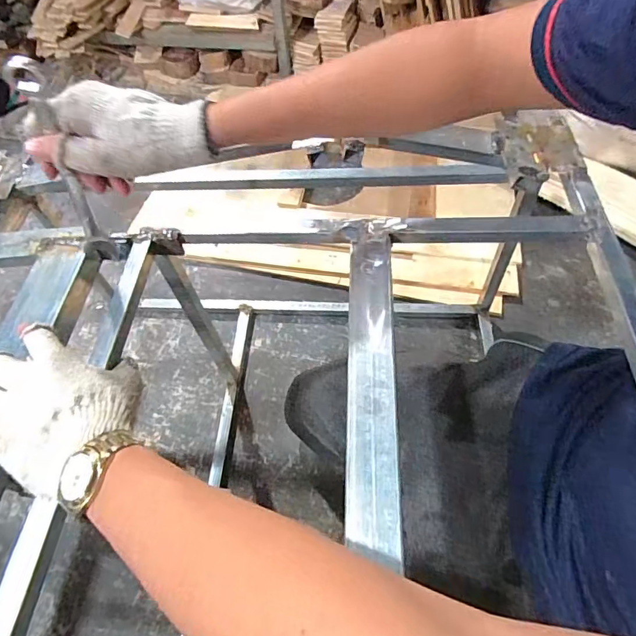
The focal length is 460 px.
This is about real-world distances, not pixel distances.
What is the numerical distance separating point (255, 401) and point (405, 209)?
516 mm

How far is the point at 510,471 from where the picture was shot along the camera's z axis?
51.2cm

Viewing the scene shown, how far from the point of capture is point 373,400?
1.254ft

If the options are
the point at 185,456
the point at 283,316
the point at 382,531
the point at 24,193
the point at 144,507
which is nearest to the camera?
the point at 144,507

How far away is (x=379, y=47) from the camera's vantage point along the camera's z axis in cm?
35.6

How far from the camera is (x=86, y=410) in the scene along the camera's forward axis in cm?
35.8

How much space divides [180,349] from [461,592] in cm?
61.1

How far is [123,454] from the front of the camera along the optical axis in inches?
12.43

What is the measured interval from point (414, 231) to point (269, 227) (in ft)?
1.948

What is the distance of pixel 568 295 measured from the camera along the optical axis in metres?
0.904

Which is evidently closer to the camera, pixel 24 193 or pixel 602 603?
pixel 602 603

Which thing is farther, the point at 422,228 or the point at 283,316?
the point at 283,316

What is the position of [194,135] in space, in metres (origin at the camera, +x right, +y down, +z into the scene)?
(-0.102, -0.151, 0.358)

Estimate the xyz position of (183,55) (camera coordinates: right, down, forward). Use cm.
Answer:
(-41.1, -80.2, 129.3)

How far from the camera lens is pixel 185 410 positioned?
83.7cm

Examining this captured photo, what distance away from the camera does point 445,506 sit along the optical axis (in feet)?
1.718

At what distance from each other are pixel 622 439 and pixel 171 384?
2.274 ft

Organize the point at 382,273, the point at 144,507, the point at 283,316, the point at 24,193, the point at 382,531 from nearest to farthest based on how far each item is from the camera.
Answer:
the point at 144,507 < the point at 382,531 < the point at 382,273 < the point at 24,193 < the point at 283,316

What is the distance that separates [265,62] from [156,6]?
14.34 inches

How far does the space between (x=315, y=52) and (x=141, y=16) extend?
20.81 inches

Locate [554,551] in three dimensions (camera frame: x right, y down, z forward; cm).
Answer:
(19.8, 19.2, 43.1)

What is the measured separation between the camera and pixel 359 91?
1.227 ft

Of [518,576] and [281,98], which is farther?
[518,576]
